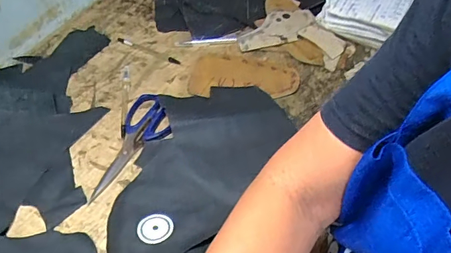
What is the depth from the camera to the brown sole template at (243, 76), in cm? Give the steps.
Edge pixels: (189, 74), (300, 78)
Actual span across the line of sight ≈ 17.3 cm
Apparent span = √((300 - 189)² + (78 - 74)²) = 111 px
Focal length ≈ 420 px
Distance from the camera = focal length · actual span / apparent span = 420 · 17.3 / 111 = 65.5 cm
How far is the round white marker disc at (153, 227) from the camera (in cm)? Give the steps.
Edge pixels: (136, 229), (173, 229)
Actual span across the line of sight ≈ 4.3 cm
Apparent span = 173 - 136 = 37 px
Distance from the camera = focal length · actual span / apparent span = 420 · 4.3 / 37 = 48.8 cm
